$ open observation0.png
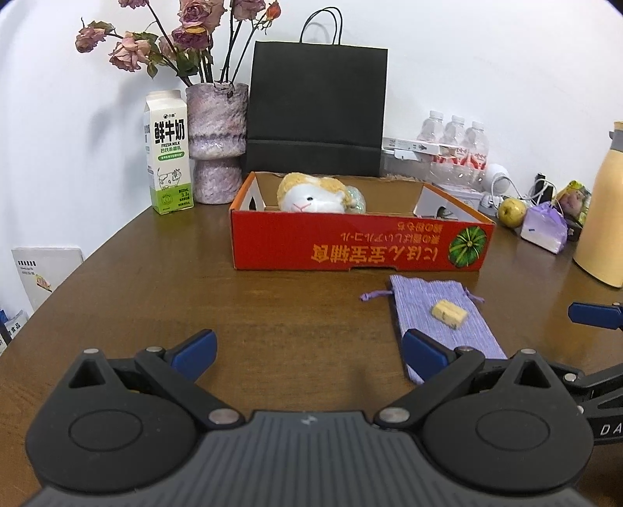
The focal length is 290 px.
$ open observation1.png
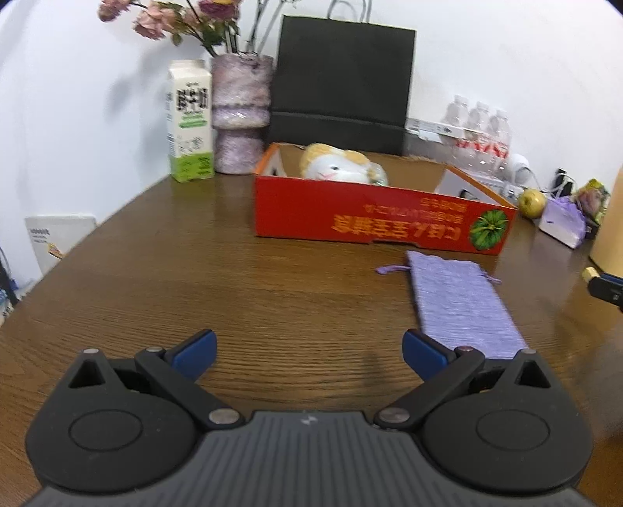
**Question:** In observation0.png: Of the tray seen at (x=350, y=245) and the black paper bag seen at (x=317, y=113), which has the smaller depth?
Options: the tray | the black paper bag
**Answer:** the tray

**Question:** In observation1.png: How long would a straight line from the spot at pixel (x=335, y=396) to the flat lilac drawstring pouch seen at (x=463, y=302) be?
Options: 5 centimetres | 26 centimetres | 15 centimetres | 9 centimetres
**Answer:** 15 centimetres

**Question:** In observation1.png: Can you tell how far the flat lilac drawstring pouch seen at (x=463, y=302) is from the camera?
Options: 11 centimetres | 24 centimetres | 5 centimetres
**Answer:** 24 centimetres

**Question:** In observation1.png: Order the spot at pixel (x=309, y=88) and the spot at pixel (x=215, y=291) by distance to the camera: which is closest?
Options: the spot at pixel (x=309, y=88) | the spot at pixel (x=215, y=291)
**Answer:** the spot at pixel (x=215, y=291)

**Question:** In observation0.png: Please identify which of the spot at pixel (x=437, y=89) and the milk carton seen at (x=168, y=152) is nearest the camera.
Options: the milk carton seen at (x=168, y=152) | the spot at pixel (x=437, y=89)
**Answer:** the milk carton seen at (x=168, y=152)

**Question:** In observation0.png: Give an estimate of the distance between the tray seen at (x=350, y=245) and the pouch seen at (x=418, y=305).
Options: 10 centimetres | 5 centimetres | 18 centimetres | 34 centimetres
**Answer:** 10 centimetres

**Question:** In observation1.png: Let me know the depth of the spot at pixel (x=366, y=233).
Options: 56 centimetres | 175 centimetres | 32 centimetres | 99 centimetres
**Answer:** 32 centimetres

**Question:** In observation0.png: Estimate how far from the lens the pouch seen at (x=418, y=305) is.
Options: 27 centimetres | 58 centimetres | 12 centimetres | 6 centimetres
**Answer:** 27 centimetres

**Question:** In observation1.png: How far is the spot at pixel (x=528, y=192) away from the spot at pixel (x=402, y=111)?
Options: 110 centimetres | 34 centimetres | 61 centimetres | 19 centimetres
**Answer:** 34 centimetres

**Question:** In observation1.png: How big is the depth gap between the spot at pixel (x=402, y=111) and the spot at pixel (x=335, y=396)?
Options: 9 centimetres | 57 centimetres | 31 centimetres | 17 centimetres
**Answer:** 31 centimetres

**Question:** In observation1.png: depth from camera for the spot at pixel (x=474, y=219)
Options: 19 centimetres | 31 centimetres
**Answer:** 31 centimetres

